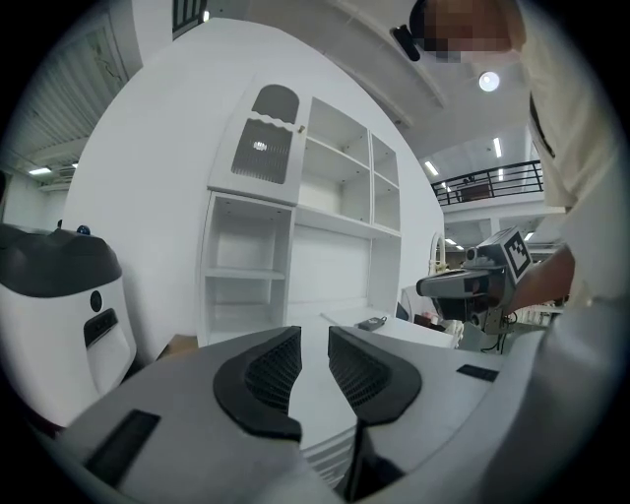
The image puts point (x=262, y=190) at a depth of 45.0 cm.
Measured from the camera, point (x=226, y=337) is 45.1 cm away.
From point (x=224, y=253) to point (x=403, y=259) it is 144.3 cm.
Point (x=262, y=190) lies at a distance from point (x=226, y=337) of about 53.6 cm.
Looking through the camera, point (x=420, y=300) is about 136.5 cm away.
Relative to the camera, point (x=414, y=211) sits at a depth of 147.8 cm.
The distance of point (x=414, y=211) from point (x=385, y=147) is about 93.6 cm.
